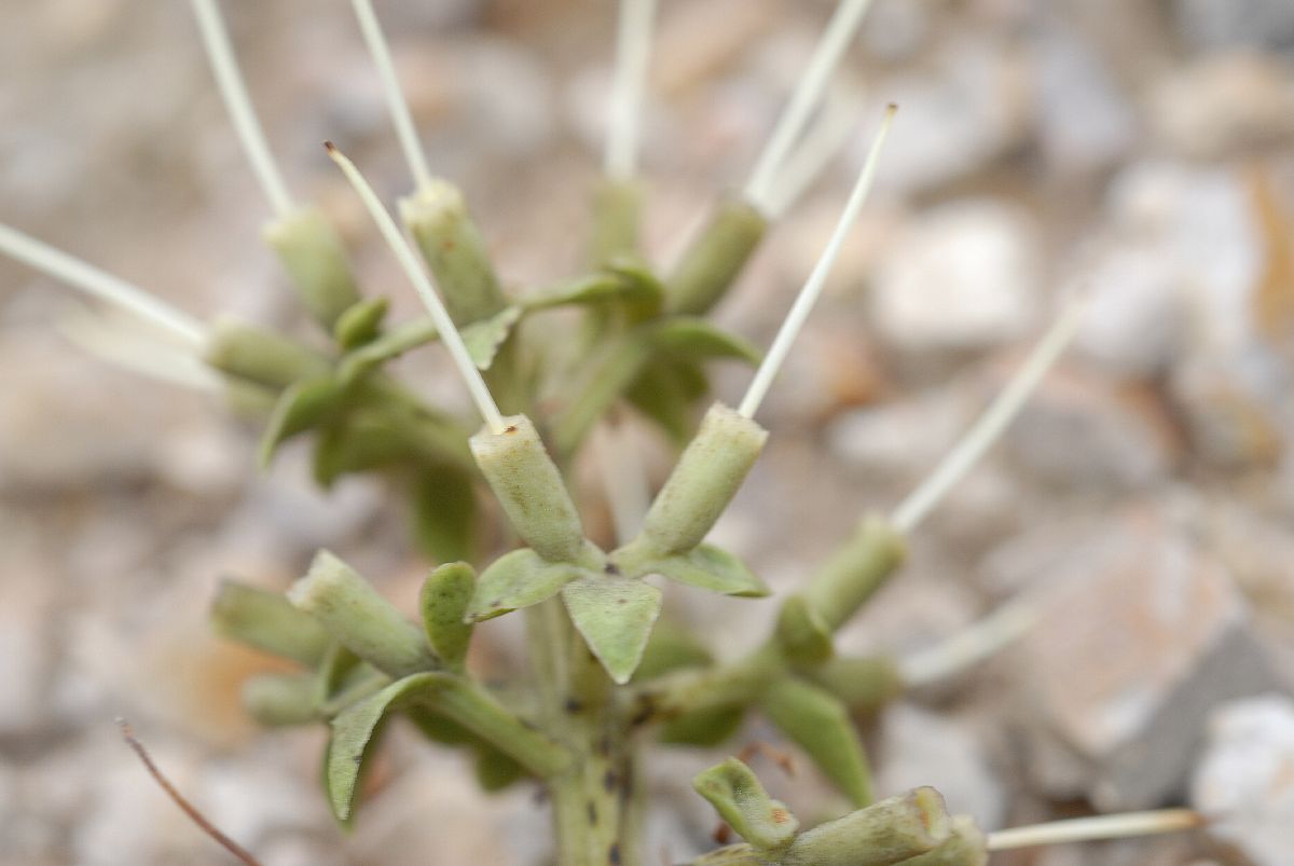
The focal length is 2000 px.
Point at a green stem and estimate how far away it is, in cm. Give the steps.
Location: (588, 742)
Opposite edges: (554, 600), (608, 864)
Apparent size = √((608 - 554)² + (864 - 600)²) = 269 px
True size ≈ 1.6 cm
Distance = focal length × true size / apparent size = 2000 × 1.6 / 269 = 11.9 cm
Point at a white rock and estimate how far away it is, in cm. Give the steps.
Location: (1132, 664)
Opposite edges: (1086, 794), (1179, 530)
Apparent size = √((1179 - 1086)² + (794 - 530)²) = 280 px
True size ≈ 1.9 cm
Distance = focal length × true size / apparent size = 2000 × 1.9 / 280 = 13.6 cm
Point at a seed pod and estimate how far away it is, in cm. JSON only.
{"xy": [703, 482], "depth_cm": 10.7}
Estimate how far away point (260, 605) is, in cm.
11.9
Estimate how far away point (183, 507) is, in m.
0.172
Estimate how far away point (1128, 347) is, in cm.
16.0
